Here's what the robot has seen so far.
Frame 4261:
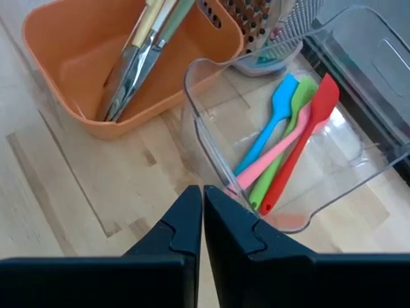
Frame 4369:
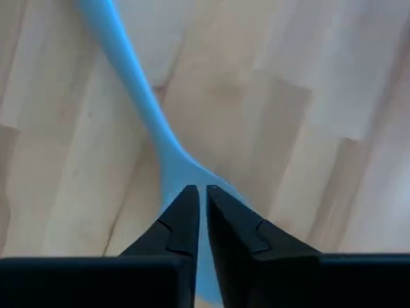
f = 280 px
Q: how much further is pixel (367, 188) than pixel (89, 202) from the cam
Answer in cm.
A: 2.9 cm
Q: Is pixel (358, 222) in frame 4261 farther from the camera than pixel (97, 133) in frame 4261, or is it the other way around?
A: pixel (358, 222) in frame 4261
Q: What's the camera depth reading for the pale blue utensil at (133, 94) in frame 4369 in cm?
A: 16.4 cm
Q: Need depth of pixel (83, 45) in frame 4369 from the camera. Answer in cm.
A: 15.7 cm
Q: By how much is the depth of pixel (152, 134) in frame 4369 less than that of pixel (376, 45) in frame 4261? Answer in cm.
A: 17.6 cm
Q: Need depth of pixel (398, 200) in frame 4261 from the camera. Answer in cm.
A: 38.0 cm
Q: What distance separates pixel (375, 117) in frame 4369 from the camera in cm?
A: 19.3 cm
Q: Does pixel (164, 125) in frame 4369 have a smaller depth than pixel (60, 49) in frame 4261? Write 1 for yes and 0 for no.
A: 1
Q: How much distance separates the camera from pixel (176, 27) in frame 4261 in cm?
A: 31.3 cm
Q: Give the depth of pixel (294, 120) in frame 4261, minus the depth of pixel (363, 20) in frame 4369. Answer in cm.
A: 18.6 cm
